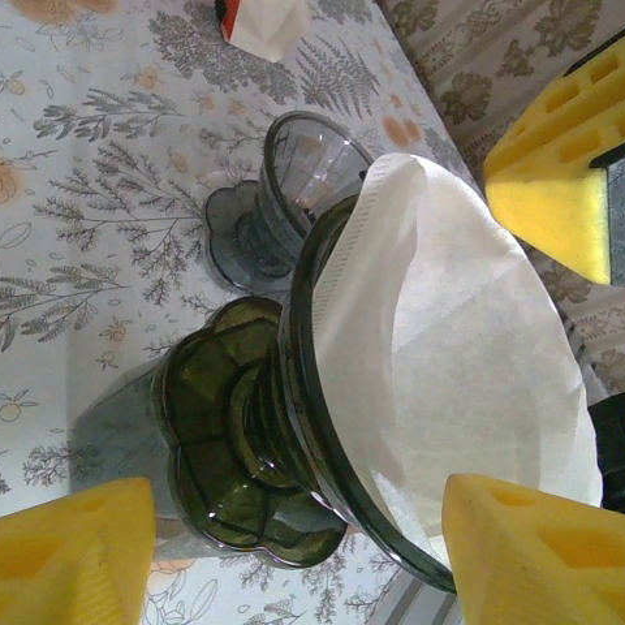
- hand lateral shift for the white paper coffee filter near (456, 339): right: 52 mm
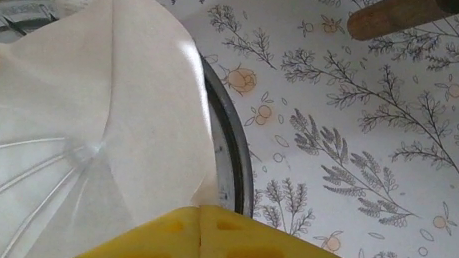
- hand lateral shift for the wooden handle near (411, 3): right: 104 mm
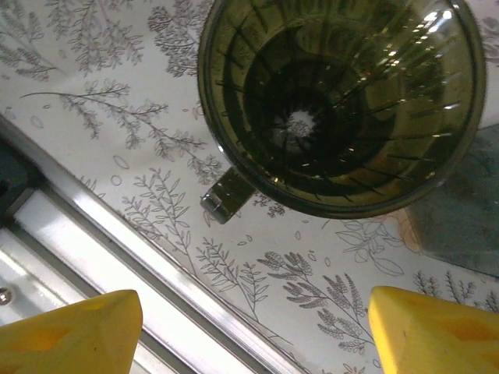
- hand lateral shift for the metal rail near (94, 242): left: 95 mm
